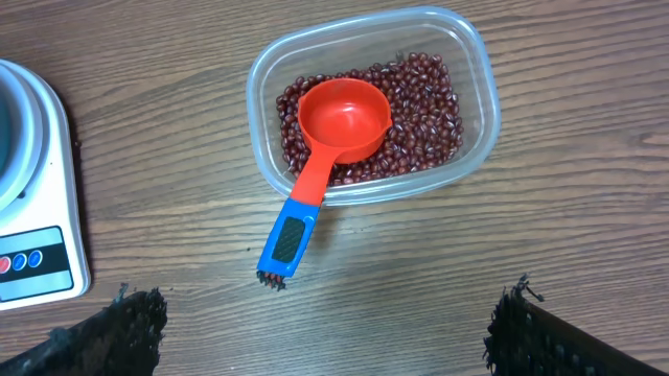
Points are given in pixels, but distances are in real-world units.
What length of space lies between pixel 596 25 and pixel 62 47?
47.9cm

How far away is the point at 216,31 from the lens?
1.011 ft

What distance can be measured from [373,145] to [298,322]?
159mm

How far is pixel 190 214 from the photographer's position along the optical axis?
0.296 meters

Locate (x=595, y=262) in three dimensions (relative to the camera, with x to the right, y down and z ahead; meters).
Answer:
(0.209, 0.060, 0.266)

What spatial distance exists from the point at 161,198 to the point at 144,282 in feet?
0.243

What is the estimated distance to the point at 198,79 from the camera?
30.6 cm

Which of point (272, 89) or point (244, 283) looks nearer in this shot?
point (272, 89)

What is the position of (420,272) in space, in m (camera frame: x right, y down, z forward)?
(0.072, 0.070, 0.276)

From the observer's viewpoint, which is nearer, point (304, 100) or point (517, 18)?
point (304, 100)

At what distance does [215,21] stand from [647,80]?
37.1cm

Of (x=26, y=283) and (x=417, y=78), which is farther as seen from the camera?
(x=26, y=283)

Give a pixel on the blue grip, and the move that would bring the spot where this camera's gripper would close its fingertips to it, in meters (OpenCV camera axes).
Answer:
[293,235], offset (-0.022, -0.006, 0.102)

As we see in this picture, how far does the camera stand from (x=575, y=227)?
0.885 ft

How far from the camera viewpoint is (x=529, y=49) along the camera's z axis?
11.20 inches

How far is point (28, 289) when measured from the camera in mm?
285

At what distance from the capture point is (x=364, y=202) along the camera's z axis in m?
0.218

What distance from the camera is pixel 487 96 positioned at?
0.703ft
